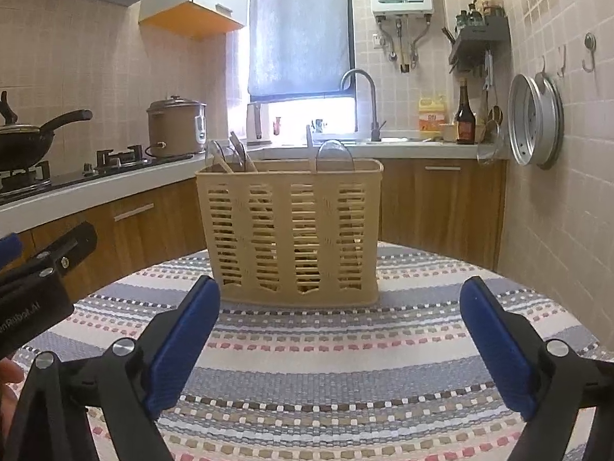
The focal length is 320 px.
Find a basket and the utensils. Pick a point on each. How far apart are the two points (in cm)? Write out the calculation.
Basket: at (292, 233), depth ≈ 30.6 cm
Utensils: at (234, 155), depth ≈ 32.2 cm
Gap across the image ≈ 10.2 cm
Depth gap = 32.2 - 30.6 = 1.6 cm
Straight-line distance = sqrt(gap across the image^2 + depth gap^2) = sqrt(10.2^2 + 1.6^2) = 10.3 cm
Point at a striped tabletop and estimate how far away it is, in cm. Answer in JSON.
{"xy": [344, 404], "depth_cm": 19.9}
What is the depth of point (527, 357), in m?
0.06
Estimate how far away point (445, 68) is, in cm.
163.4
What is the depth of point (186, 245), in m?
0.91
